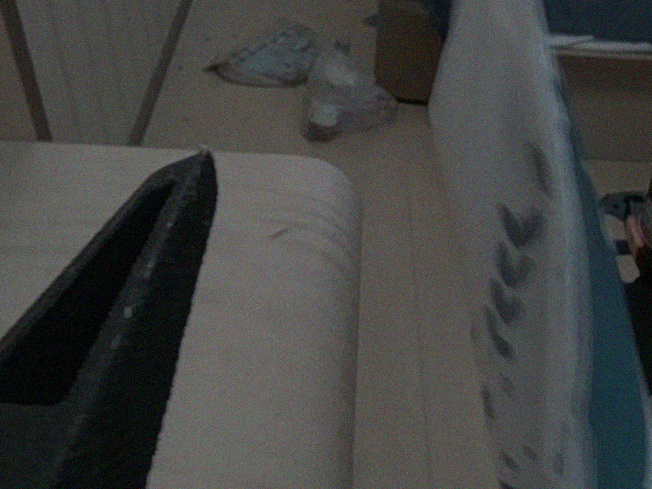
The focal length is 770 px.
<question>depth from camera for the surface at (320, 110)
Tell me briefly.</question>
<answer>Depth: 1.65 m.</answer>
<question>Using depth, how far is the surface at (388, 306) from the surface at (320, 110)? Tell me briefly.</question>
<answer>About 0.51 m.</answer>
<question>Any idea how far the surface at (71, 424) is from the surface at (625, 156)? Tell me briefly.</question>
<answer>Roughly 1.64 m.</answer>
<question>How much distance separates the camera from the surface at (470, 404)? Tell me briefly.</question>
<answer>1.20 m or so.</answer>
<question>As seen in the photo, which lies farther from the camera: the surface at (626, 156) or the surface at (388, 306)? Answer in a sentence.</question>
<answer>The farther one is the surface at (626, 156).</answer>
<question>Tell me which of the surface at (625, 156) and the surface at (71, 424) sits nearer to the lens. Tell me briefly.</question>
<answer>The surface at (71, 424), I think.</answer>
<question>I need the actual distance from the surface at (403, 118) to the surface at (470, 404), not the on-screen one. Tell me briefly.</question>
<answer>~0.76 m</answer>
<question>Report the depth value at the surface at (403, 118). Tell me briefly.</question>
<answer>1.73 m or so.</answer>
